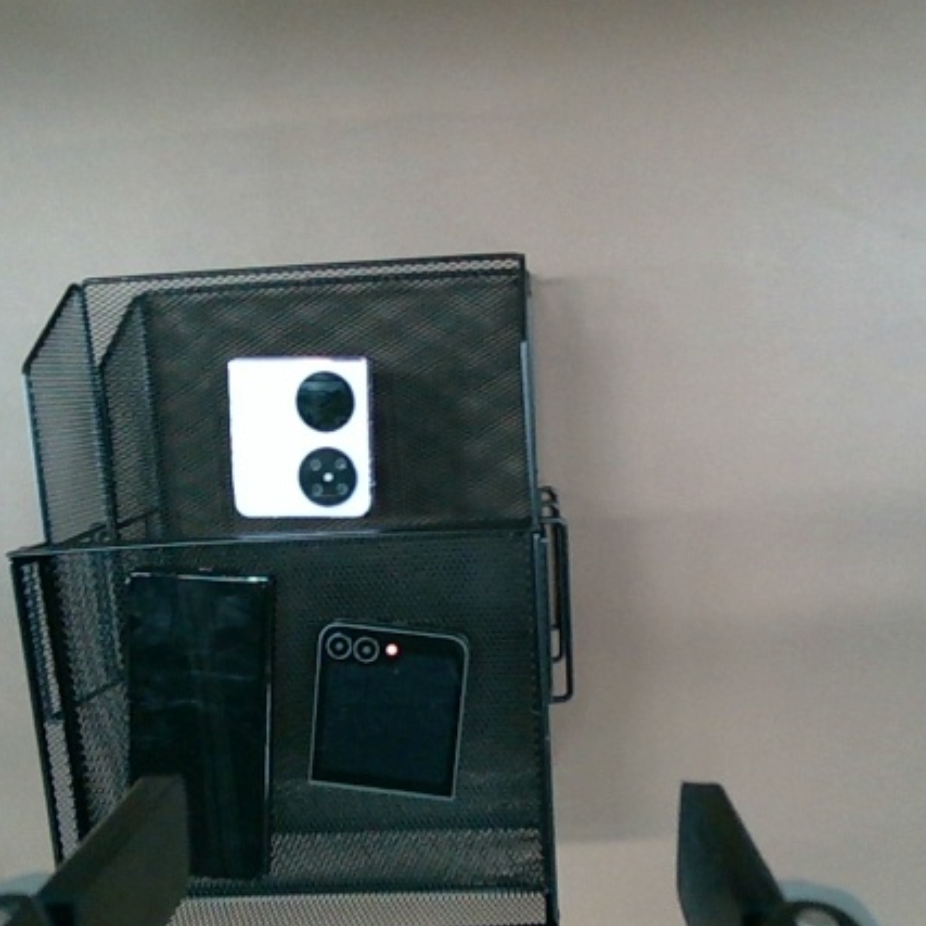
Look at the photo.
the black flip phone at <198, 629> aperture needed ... 0.069 m
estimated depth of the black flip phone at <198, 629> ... 0.409 m
